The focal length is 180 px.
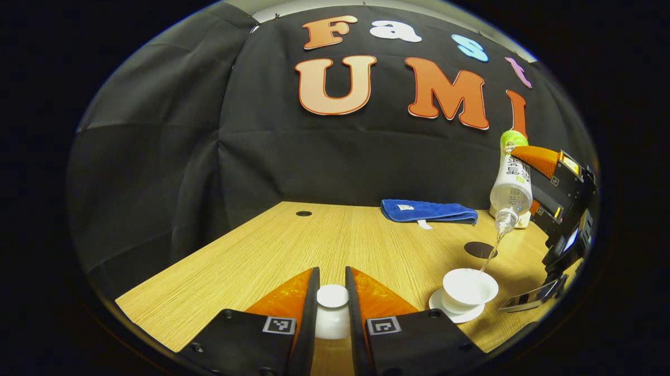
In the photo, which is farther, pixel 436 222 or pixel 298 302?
pixel 436 222

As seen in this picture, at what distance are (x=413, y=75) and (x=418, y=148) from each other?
34.2cm

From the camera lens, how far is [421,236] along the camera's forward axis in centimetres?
43.5

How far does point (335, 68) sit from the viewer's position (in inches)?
22.25

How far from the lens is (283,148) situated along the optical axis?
26.13 inches

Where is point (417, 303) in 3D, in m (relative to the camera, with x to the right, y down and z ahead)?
(0.120, 0.184, 0.182)

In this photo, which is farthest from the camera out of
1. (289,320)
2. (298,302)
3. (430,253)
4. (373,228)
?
(373,228)

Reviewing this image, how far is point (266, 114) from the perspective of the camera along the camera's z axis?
624 mm

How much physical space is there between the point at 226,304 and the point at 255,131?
671 mm

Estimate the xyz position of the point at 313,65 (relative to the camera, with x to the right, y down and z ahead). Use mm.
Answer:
(-84, -573, 566)

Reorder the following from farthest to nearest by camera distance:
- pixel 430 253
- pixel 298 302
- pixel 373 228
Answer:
pixel 373 228, pixel 430 253, pixel 298 302

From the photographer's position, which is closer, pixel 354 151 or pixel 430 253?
pixel 430 253

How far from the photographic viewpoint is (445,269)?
0.262 metres

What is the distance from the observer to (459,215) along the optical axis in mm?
514

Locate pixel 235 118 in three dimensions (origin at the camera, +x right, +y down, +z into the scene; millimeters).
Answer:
(-408, -334, 602)

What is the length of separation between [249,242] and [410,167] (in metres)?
0.602

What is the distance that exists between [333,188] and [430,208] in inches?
15.08

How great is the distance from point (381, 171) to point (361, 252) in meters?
0.402

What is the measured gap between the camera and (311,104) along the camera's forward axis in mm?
617

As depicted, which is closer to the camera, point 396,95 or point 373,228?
point 373,228

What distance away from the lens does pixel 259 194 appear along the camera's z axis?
699 millimetres

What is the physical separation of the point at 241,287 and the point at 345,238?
28.2cm

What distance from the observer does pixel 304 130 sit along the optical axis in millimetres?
645
